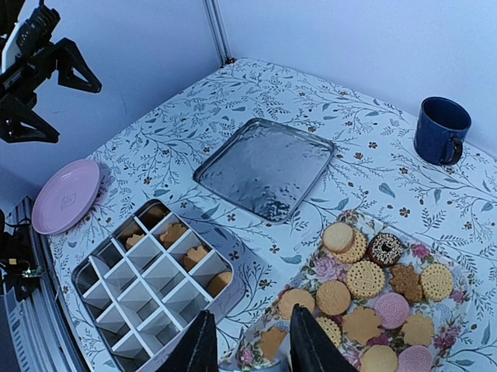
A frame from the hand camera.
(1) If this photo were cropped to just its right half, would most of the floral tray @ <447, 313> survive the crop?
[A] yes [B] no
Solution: A
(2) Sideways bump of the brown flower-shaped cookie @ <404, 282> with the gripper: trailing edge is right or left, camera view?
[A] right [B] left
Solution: B
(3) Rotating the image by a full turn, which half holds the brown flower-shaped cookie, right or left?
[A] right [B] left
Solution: A
